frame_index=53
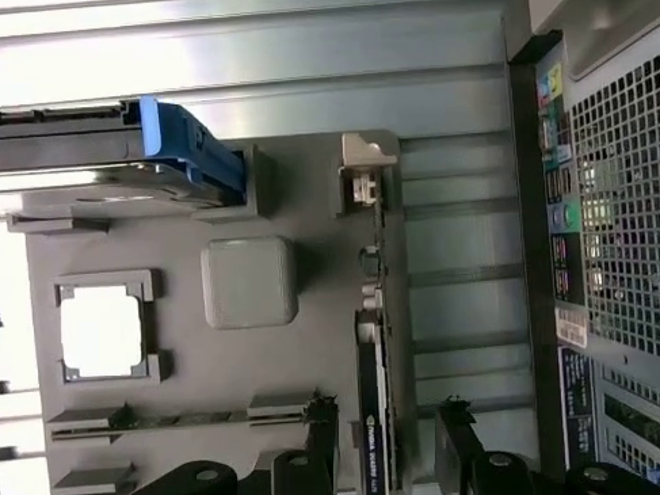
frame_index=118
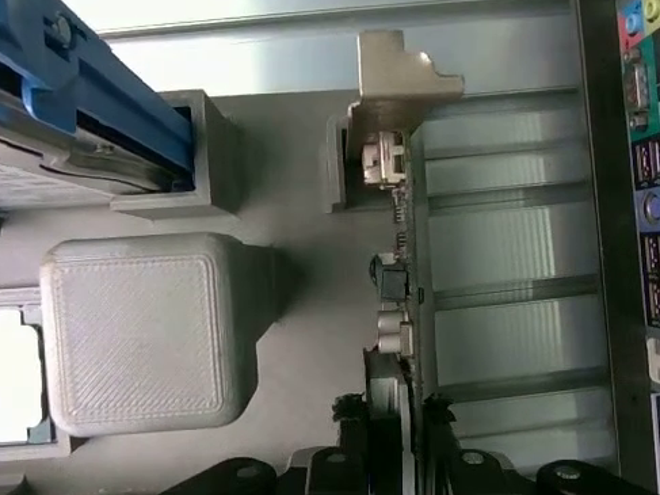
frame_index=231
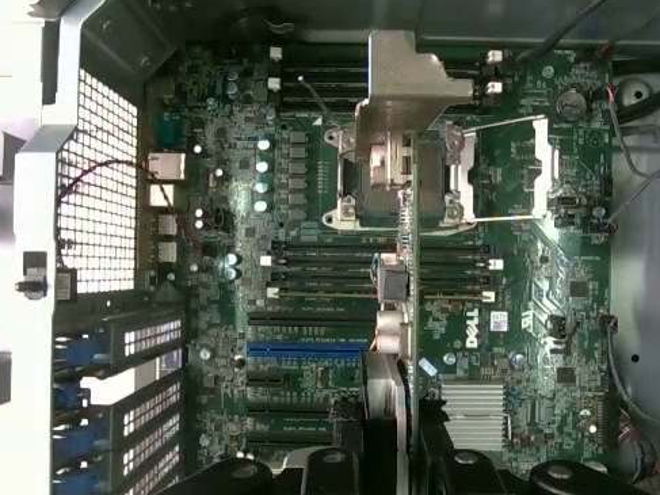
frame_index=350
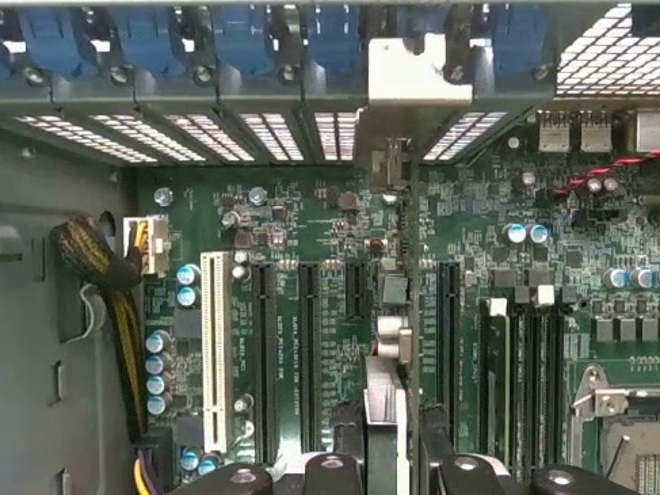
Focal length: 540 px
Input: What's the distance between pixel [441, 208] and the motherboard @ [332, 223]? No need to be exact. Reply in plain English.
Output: The real-world distance between pixel [441, 208] and the motherboard @ [332, 223] is approximately 0.05 m.
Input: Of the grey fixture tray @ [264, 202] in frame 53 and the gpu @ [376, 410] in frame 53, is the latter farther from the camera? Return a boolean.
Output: False
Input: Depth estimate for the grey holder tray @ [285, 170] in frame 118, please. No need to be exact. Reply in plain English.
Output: From where the picture was taken, the grey holder tray @ [285, 170] in frame 118 is about 0.21 m away.
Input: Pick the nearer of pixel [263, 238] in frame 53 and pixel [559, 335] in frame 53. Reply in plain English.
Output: Of pixel [559, 335] in frame 53 and pixel [263, 238] in frame 53, the one nearer the lens is pixel [263, 238] in frame 53.
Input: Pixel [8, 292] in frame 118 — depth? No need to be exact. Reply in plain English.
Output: Judging by eye, pixel [8, 292] in frame 118 is 0.21 m from the camera.
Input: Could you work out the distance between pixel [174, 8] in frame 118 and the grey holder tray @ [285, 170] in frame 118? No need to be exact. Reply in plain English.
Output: The estimated distance from the grey holder tray @ [285, 170] in frame 118 to pixel [174, 8] in frame 118 is 0.08 m.
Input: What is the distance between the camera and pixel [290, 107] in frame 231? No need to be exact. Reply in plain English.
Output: In camera coordinates, pixel [290, 107] in frame 231 has a depth of 0.36 m.
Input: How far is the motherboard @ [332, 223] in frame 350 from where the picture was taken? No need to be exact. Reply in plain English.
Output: The distance between the lens and the motherboard @ [332, 223] in frame 350 is 0.24 m.
